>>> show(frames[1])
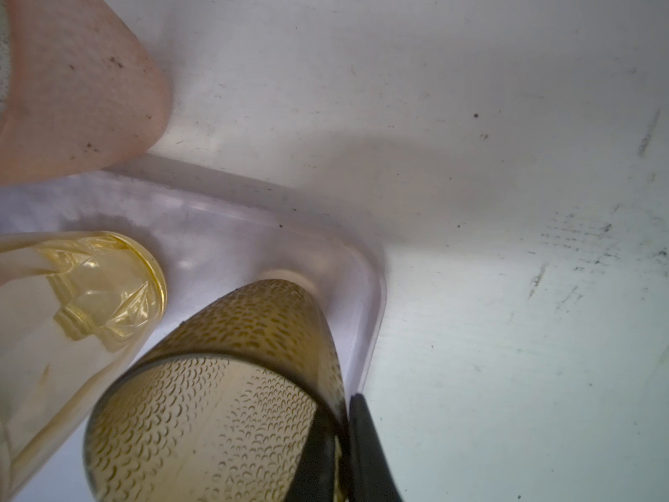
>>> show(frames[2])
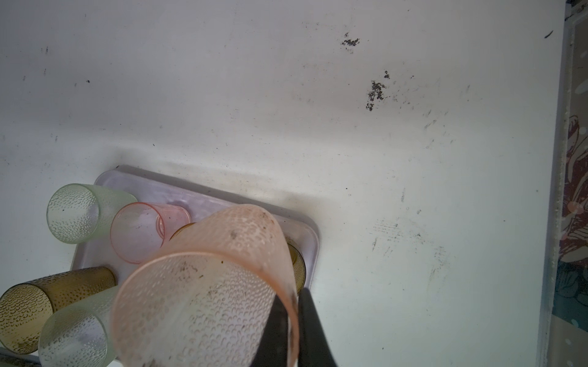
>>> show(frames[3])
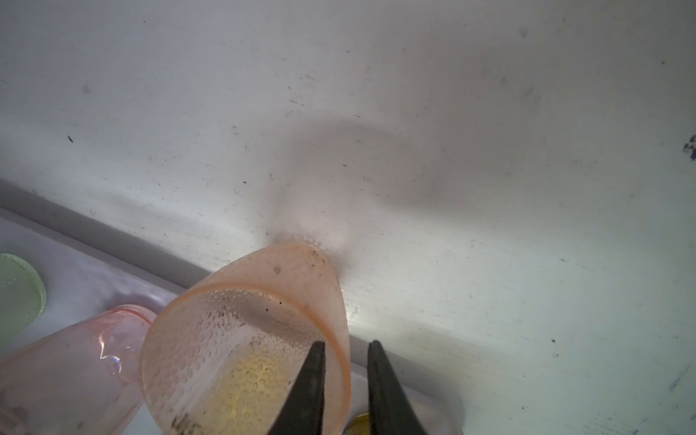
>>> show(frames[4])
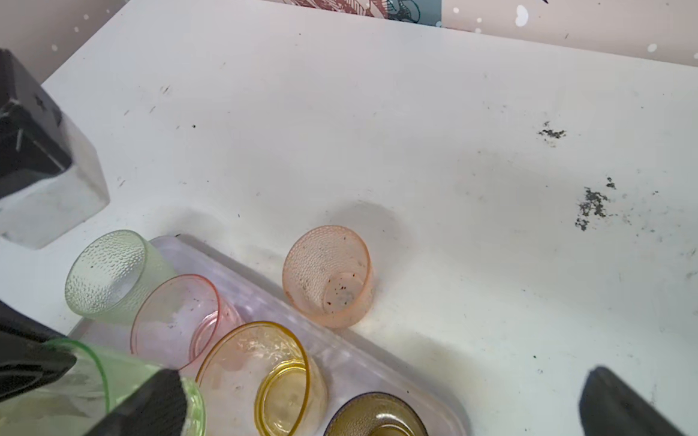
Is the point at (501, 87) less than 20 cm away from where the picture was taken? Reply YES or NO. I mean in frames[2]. NO.
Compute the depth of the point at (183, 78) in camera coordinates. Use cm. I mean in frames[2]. 35.6 cm.
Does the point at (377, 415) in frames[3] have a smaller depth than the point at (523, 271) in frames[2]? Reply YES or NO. YES.
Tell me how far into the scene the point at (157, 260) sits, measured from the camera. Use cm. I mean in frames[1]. 15.2 cm.
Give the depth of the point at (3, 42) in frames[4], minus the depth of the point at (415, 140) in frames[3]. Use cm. 53.8 cm.
